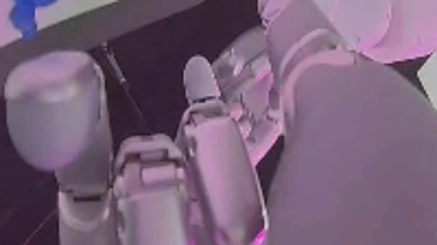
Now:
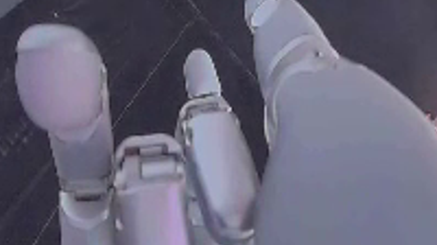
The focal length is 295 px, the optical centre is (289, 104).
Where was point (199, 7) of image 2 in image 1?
[144, 112]
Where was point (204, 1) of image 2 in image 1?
[149, 107]
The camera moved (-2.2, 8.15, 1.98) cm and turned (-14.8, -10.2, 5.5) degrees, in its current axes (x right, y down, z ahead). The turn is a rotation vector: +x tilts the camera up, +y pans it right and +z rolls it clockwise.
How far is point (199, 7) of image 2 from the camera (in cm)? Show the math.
In image 1: (144, 112)
Lens distortion: too large to triangulate
Depth by eye ~ 101.2 cm
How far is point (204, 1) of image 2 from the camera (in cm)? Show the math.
In image 1: (149, 107)
Lens distortion: too large to triangulate
Depth by eye ~ 100.3 cm
